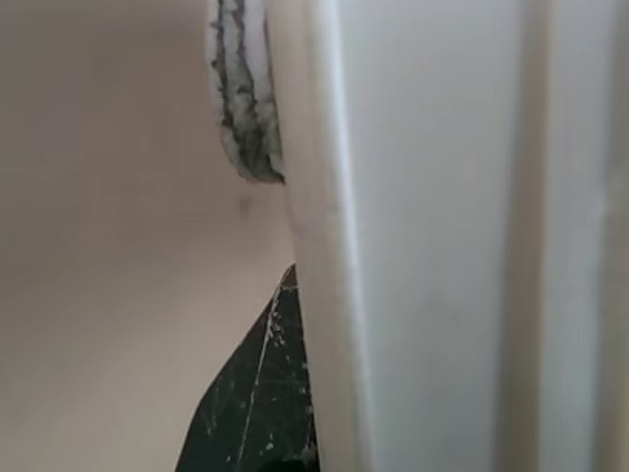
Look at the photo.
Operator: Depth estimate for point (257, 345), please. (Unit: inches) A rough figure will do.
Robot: 3 in
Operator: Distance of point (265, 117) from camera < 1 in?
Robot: no
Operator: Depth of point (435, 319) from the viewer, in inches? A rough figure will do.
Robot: 2 in
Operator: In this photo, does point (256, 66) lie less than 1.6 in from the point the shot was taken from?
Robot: no
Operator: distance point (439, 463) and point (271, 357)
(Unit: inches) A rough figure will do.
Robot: 1 in
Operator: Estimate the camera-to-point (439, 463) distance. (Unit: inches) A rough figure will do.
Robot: 2 in
